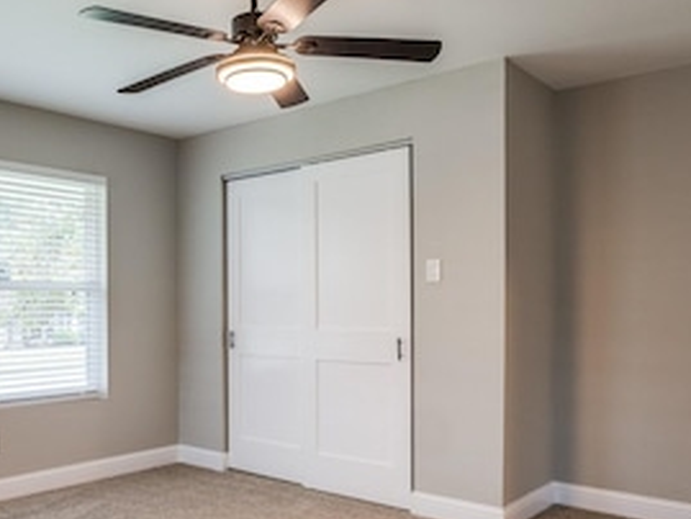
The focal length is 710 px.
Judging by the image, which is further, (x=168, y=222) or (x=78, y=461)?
(x=168, y=222)

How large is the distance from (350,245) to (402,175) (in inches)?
20.7

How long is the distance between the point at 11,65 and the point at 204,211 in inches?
72.5

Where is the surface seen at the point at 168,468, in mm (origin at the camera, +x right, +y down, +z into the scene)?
(-1298, 1524, 4861)

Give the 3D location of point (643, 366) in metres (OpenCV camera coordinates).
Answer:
(1.60, 0.62, 4.26)

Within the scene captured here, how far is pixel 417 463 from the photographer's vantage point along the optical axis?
4.09 metres

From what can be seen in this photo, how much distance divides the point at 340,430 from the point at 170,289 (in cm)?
171

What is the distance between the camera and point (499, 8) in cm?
332

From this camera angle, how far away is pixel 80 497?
402cm

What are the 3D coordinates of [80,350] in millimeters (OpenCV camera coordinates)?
(-1816, 624, 4532)

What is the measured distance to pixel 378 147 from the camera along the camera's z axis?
4.36 m

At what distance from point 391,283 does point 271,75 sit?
1.88 metres

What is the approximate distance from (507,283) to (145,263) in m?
2.52

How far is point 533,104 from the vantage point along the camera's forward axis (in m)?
4.27

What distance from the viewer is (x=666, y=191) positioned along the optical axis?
4.26m

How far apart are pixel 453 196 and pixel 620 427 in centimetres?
163

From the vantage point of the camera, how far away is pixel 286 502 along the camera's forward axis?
13.6 feet

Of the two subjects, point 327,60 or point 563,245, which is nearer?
point 327,60

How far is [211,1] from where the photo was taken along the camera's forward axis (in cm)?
298

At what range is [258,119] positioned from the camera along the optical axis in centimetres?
482
